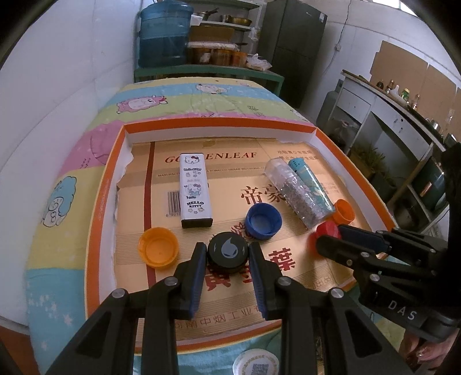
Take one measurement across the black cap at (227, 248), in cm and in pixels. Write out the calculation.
True size ≈ 3.0 cm
Edges: (227, 231), (227, 273)
Size in the image = 273 − 231 = 42 px
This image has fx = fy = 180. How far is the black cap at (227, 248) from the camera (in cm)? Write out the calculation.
Distance = focal length × true size / size in the image = 180 × 3.0 / 42 = 12.9 cm
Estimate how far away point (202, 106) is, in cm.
31.3
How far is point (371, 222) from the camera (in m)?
0.176
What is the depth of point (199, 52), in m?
0.657
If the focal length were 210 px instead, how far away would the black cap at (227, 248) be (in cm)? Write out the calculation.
Distance = focal length × true size / size in the image = 210 × 3.0 / 42 = 15.0 cm
